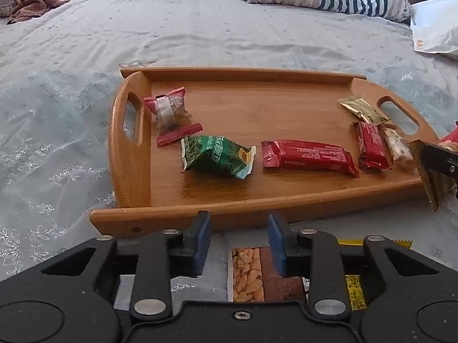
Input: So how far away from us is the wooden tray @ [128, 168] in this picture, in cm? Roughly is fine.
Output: I'd say 23 cm.
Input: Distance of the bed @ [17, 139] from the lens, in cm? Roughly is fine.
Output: It's roughly 26 cm from the lens.
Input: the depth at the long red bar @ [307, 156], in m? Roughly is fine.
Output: Around 0.28 m.
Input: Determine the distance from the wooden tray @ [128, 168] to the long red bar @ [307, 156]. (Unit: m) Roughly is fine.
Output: Roughly 0.16 m in a straight line.
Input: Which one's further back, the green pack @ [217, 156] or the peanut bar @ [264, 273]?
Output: The green pack is the more distant one.
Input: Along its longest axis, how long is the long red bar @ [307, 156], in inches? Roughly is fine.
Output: around 4 in
